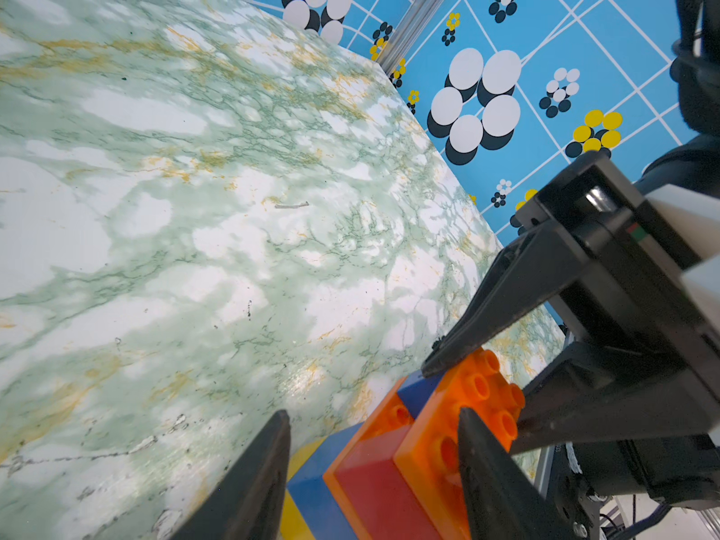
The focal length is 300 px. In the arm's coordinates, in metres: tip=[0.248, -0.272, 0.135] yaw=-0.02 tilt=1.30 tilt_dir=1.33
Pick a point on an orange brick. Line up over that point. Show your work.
Orange brick: at (435, 444)
Going straight down, the gripper lands at: (233, 480)
Error right in the picture ≈ 0.023 m
Error up in the picture ≈ -0.003 m
Picture right, in the arm's axes = (cos(yaw), sin(yaw)) = (cos(-0.02), sin(-0.02)) = (1.000, -0.020)
Picture up, in the arm's axes = (-sin(yaw), cos(yaw)) = (0.020, 1.000)
Move = error right * picture right + error up * picture up = 0.023 * (1.000, -0.020) + (-0.003) * (0.020, 1.000) = (0.023, -0.003) m
Target = tip + move = (0.248, -0.272) + (0.023, -0.003) = (0.271, -0.275) m
Distance to move = sqrt(0.023^2 + (-0.003)^2) = 0.023 m
Already lined up (within 0.02 m)? 0.023 >= 0.02, so no
